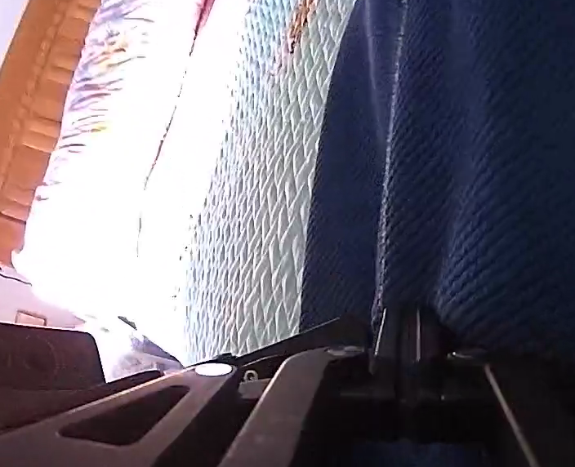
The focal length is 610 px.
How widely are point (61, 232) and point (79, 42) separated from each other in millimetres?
622

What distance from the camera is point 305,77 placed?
17.78 inches

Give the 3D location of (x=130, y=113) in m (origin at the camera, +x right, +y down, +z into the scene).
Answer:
(-0.306, -0.220, 1.121)

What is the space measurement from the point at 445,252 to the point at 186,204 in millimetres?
793

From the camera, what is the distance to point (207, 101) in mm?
1036

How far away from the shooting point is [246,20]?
87.9 centimetres

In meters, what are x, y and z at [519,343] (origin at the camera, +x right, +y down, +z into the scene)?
(0.041, 0.021, 0.103)

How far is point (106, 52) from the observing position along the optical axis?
3.786 ft

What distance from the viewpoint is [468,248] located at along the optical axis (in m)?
0.12

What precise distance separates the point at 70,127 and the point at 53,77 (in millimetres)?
400

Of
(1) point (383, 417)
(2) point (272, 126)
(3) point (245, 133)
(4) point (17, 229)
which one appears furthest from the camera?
(4) point (17, 229)

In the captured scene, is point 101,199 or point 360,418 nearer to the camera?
point 360,418

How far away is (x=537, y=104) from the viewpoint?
116 mm

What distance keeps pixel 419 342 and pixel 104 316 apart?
1.08 m

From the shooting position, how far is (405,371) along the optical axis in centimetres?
10.0

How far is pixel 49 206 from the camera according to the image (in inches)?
43.54

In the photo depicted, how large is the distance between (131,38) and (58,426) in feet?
3.83

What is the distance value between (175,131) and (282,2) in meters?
0.50

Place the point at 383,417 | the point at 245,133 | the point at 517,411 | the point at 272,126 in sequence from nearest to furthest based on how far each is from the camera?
the point at 517,411 → the point at 383,417 → the point at 272,126 → the point at 245,133

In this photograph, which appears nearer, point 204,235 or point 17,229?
point 204,235

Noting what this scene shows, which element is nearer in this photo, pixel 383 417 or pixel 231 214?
pixel 383 417

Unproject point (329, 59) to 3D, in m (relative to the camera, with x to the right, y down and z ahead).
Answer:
(0.027, -0.118, 0.402)

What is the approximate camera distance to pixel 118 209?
1.12m
